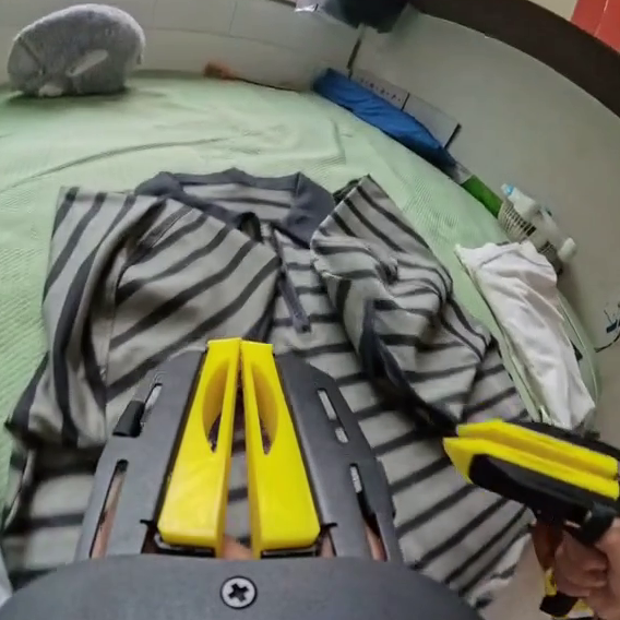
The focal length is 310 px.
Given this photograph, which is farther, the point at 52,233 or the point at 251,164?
the point at 251,164

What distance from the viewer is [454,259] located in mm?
578

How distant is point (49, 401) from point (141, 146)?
1.678 ft

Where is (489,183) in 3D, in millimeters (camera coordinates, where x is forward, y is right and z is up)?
(1145, 758, 534)

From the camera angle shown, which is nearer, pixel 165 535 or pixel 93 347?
pixel 165 535

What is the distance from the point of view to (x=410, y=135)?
3.671 ft

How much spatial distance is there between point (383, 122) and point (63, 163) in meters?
1.20

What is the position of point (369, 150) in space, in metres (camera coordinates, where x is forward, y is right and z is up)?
(0.895, 0.197, 0.491)

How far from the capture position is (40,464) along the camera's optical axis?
14.1 centimetres

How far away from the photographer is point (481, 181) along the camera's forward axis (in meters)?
1.17

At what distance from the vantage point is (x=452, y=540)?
0.23m

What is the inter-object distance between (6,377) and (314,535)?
0.27 m

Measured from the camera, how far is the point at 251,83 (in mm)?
1167

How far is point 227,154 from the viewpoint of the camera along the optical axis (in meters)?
0.57

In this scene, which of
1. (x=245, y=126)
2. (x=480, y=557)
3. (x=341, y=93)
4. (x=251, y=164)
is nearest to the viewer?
(x=480, y=557)

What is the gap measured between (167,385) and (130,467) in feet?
0.10

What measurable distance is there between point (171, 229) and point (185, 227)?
16mm

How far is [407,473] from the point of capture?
0.26 meters

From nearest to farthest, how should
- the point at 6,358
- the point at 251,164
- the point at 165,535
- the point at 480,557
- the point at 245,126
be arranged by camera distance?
the point at 165,535 → the point at 6,358 → the point at 480,557 → the point at 251,164 → the point at 245,126

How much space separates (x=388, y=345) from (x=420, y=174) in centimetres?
82.3

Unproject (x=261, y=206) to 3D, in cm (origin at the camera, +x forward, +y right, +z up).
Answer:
(43.2, -6.5, 15.1)

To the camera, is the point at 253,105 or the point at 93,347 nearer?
the point at 93,347

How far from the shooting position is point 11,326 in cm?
18.9
